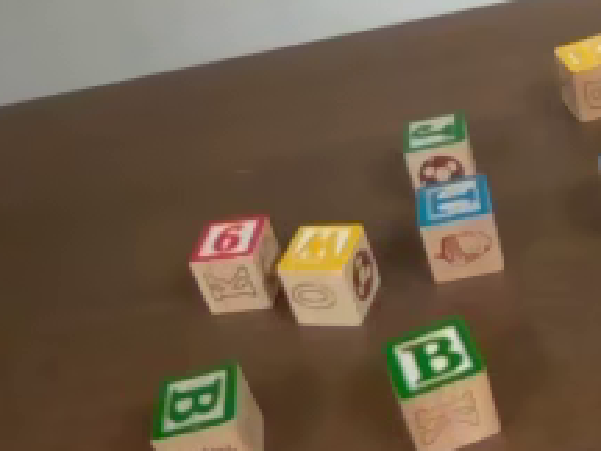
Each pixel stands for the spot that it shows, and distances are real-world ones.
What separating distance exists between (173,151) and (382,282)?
0.688 ft

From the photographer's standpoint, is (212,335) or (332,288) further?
(212,335)

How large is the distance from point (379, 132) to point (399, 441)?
222mm

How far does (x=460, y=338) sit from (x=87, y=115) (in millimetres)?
412

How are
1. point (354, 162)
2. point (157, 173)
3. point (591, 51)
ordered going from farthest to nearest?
1. point (157, 173)
2. point (354, 162)
3. point (591, 51)

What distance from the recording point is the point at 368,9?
61.9 centimetres

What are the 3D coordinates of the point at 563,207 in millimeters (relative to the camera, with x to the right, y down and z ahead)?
(119, -8, 400)

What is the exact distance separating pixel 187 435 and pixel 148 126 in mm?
322

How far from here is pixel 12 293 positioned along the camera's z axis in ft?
1.580

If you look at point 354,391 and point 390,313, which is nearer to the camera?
point 354,391

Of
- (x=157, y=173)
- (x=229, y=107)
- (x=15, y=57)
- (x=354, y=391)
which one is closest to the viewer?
(x=354, y=391)

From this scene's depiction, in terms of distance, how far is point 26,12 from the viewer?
659mm

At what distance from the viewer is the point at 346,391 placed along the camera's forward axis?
0.350 meters

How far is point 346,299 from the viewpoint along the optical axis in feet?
1.214

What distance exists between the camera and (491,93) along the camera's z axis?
0.503 meters

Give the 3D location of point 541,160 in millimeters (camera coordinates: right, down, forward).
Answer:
(119, -32, 435)

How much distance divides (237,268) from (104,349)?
0.074 m

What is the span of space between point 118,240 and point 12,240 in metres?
0.075

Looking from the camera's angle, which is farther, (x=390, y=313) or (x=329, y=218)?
(x=329, y=218)

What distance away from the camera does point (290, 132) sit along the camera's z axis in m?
0.536

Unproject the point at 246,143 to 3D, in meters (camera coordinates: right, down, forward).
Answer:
(-0.031, -0.049, 0.542)

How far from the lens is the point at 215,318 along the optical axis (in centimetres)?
41.3

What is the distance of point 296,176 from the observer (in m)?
0.494
